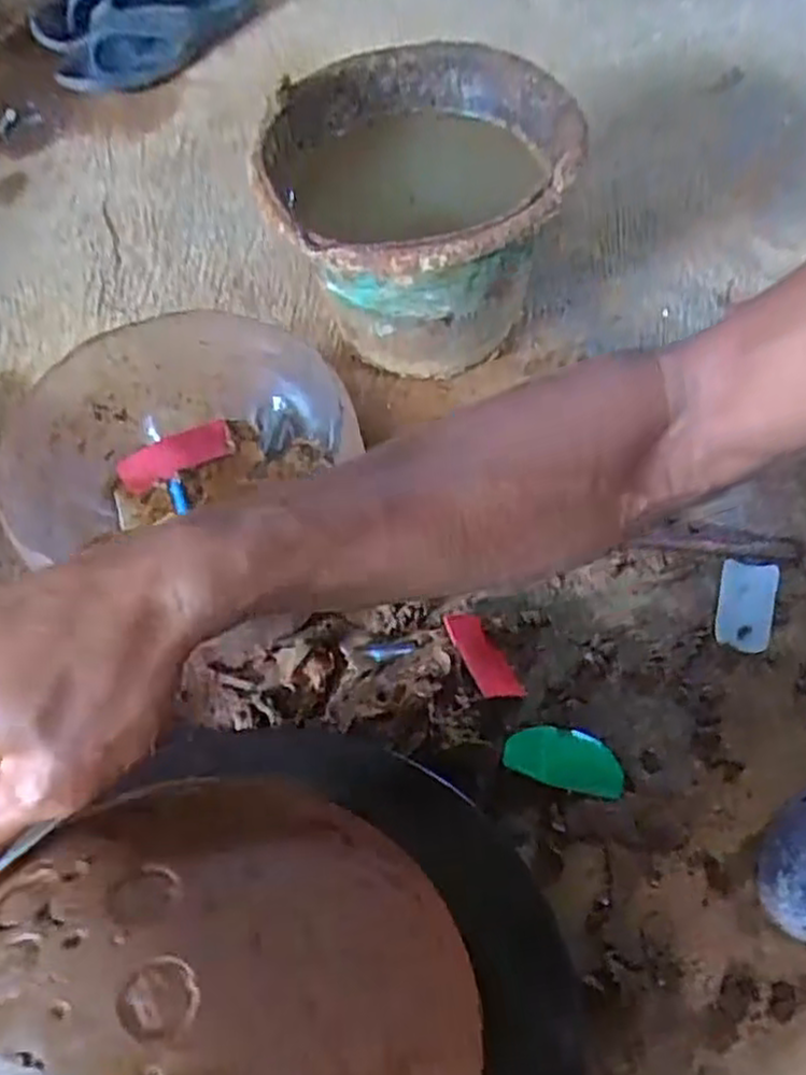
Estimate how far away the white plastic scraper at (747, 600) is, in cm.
60.0
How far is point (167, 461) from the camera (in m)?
0.657
